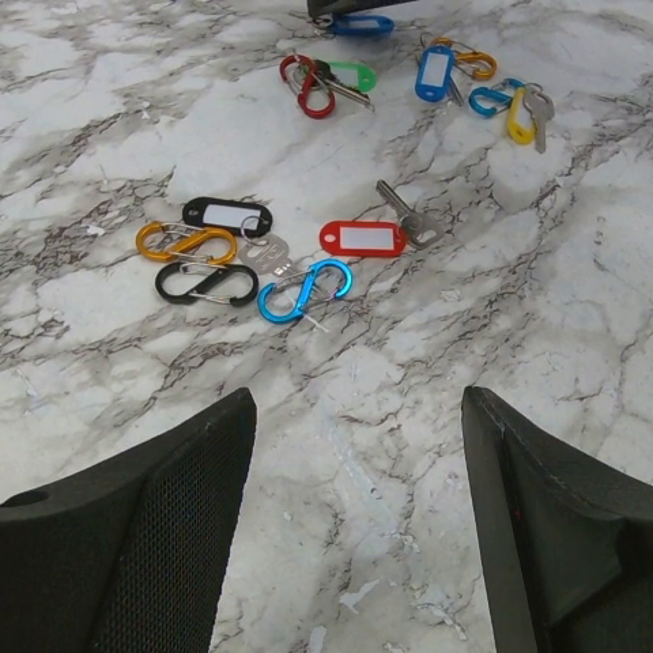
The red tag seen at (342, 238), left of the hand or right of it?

Left.

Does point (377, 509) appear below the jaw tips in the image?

Yep.

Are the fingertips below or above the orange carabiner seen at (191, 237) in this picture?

Below.

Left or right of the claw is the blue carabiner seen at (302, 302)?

Left.

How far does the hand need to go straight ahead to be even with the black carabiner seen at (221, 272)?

Approximately 0.118 meters.

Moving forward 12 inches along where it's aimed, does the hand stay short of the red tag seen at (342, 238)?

Nope.

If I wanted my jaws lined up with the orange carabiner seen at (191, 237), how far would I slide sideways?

Left 0.093 meters.

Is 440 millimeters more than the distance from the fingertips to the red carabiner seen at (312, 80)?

Yep.

